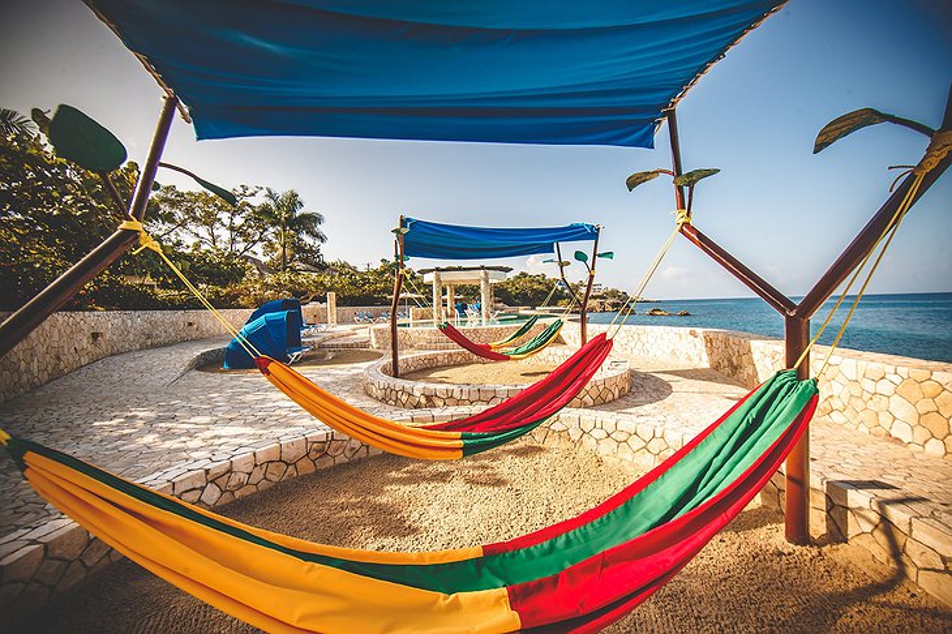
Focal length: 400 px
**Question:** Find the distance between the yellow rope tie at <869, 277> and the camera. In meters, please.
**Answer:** 1.39 m.

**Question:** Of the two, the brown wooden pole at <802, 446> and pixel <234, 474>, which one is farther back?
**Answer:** Pixel <234, 474>.

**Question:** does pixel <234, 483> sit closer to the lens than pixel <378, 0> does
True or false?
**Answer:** False.

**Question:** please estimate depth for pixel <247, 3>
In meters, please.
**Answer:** 1.30 m.

